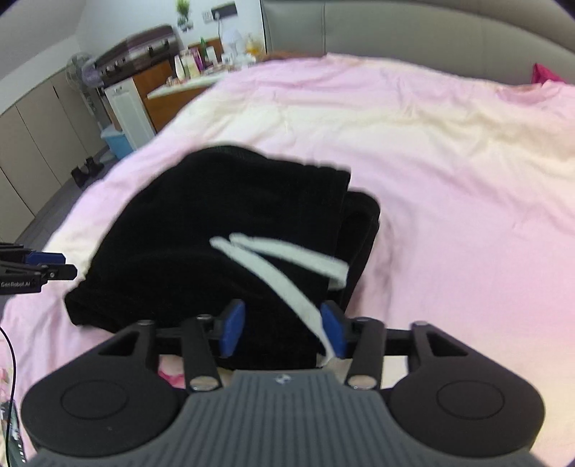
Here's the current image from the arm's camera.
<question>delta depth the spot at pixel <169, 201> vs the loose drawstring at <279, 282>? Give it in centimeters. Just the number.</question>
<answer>8.7</answer>
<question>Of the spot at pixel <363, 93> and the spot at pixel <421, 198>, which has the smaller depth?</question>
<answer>spot at pixel <421, 198></answer>
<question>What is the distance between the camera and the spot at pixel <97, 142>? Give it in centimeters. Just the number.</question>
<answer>206.5</answer>
